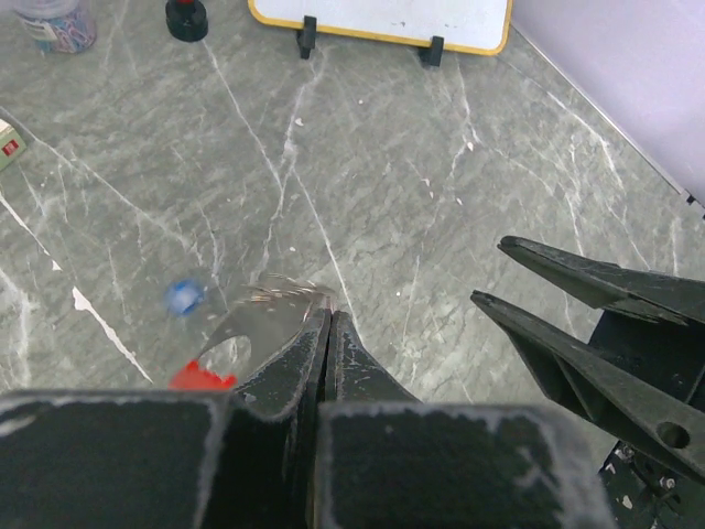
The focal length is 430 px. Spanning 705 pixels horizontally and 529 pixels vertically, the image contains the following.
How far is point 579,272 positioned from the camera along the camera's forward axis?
0.164m

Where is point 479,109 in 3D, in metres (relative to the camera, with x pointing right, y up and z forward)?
(0.153, 0.188, 0.512)

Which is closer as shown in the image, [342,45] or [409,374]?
[409,374]

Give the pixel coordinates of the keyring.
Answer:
(284, 291)

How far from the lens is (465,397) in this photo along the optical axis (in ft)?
1.299

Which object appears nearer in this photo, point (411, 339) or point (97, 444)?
point (97, 444)

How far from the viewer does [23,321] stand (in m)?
0.333

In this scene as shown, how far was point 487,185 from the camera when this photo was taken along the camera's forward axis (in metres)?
0.478

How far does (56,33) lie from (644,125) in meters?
0.696

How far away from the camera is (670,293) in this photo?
0.155m

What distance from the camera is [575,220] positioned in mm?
492

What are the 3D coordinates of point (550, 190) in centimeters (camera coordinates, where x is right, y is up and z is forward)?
(23.0, 8.9, 49.8)

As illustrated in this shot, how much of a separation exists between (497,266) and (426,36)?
27.2 centimetres

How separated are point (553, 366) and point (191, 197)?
1.084ft

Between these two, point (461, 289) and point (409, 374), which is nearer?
point (409, 374)

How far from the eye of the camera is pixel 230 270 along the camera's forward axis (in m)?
0.383

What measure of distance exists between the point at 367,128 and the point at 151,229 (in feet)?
0.794

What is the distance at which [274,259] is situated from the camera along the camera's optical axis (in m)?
0.396
